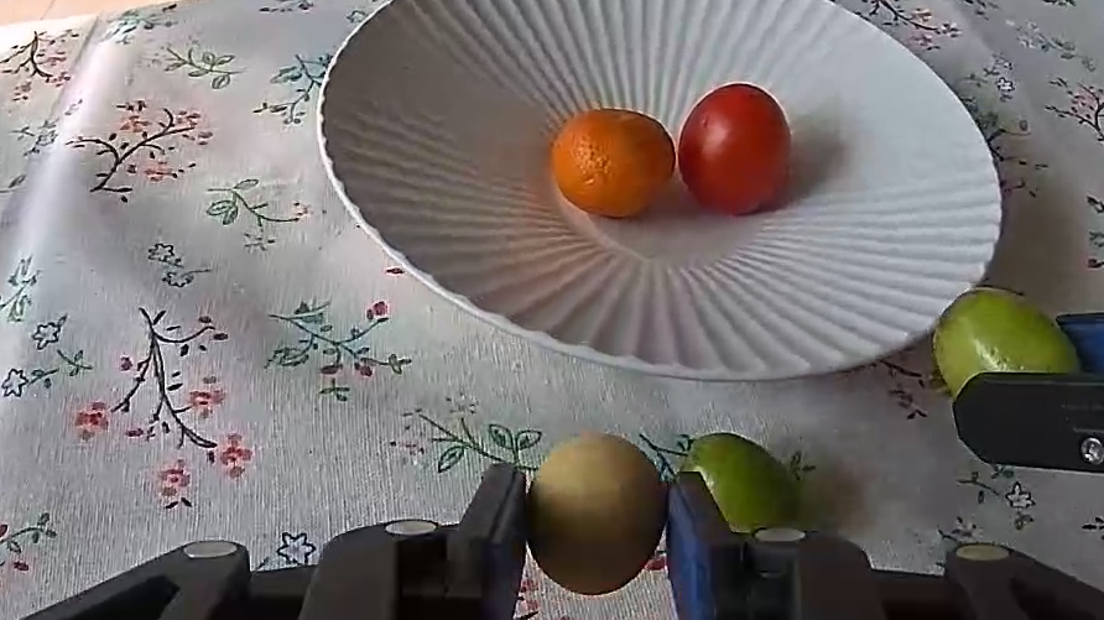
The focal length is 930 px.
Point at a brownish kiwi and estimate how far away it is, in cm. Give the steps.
Position in the image: (597, 512)
Endpoints: (599, 433), (599, 594)
Size in pixels = 594 − 433 = 161 px
Real size ≈ 2.5 cm
Depth = focal length × real size ÷ size in pixels = 930 × 2.5 ÷ 161 = 14.4 cm
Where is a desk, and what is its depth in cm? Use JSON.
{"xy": [0, 298], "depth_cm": 25.0}
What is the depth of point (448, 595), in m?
0.100
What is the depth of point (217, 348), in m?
0.239
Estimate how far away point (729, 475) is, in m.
0.207
